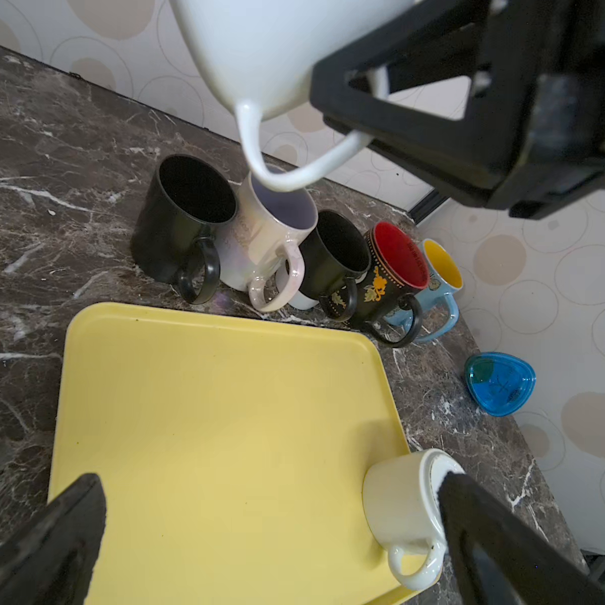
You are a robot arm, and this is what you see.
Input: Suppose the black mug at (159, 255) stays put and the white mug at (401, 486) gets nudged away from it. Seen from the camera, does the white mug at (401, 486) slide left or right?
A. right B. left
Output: A. right
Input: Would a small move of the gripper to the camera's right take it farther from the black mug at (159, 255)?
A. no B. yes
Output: B. yes
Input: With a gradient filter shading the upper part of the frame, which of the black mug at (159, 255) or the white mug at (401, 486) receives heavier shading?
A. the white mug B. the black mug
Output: B. the black mug
